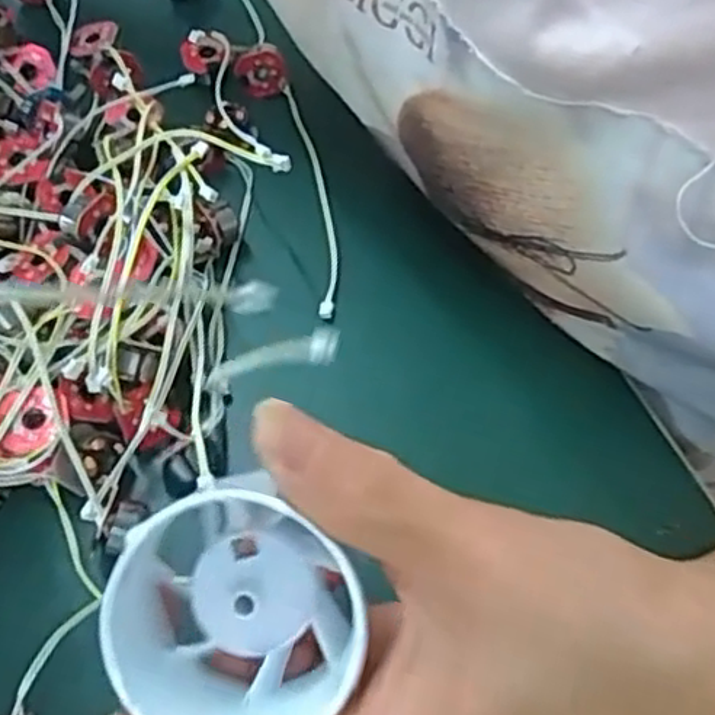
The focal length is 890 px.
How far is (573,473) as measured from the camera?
262 millimetres

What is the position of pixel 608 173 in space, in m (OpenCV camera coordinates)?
(0.058, -0.042, 0.202)

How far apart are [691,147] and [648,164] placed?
0.012 meters

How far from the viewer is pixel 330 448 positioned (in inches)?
6.67

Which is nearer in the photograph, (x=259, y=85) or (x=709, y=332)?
(x=709, y=332)

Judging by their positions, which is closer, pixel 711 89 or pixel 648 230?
pixel 711 89

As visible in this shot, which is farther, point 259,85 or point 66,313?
point 259,85

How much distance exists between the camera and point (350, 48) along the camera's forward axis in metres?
0.246

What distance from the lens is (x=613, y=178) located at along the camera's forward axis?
0.202 meters

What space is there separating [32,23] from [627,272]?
10.77 inches

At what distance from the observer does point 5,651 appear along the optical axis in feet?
0.826

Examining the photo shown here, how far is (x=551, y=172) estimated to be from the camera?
0.216m

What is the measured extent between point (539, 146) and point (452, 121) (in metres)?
0.026

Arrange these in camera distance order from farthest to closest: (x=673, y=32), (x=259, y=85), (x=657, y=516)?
(x=259, y=85), (x=657, y=516), (x=673, y=32)

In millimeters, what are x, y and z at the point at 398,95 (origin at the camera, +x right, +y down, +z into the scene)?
(11, -73, 241)

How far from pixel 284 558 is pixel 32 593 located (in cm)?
10.0

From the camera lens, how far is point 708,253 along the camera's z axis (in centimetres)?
20.4

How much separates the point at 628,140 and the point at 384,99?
80 millimetres

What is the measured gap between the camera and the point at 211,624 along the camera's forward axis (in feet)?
0.637

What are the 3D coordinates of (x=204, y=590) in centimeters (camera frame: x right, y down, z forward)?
(-3.3, 5.0, 19.5)

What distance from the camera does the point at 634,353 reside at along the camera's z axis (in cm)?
25.3

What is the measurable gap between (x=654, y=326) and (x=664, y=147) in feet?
0.187

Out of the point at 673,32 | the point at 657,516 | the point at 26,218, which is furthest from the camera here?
the point at 26,218
